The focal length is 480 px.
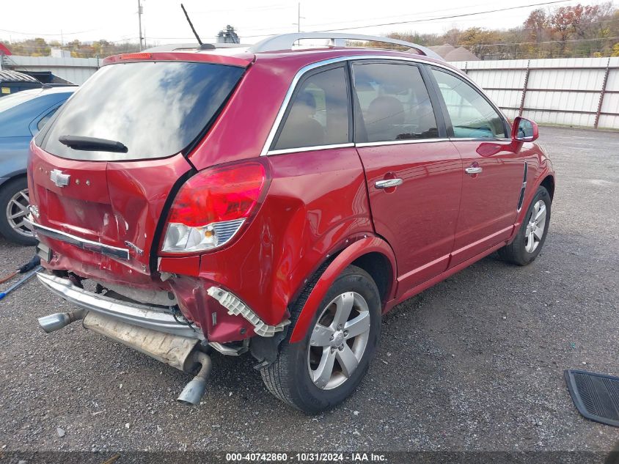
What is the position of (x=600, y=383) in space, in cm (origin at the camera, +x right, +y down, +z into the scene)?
(178, 93, 291)

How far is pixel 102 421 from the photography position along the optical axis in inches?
99.2

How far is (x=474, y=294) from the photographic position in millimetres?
4097

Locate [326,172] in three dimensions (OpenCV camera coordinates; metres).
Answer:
(0.08, -0.29, 2.34)

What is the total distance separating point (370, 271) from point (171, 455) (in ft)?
4.79

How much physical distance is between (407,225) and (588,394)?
1.45 metres

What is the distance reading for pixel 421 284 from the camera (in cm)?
332

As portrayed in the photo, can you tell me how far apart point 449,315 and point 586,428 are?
1290 millimetres

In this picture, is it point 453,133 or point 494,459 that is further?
point 453,133

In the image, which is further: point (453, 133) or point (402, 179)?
point (453, 133)

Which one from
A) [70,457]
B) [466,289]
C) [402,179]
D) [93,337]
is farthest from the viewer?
[466,289]

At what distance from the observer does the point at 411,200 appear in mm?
2886

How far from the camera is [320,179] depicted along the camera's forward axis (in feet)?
7.57

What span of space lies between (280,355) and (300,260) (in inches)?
19.2

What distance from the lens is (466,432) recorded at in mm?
2490

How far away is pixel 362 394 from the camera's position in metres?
2.78

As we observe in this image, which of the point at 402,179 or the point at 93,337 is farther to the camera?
the point at 93,337

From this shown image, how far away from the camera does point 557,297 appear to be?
13.3 ft

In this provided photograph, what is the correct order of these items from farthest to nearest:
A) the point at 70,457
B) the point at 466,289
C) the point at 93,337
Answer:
the point at 466,289 → the point at 93,337 → the point at 70,457

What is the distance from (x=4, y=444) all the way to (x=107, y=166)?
1.47 m

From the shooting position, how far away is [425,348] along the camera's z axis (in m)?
3.25

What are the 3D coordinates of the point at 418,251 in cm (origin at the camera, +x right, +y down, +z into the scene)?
(71, 13, 312)

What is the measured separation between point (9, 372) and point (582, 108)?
80.2ft
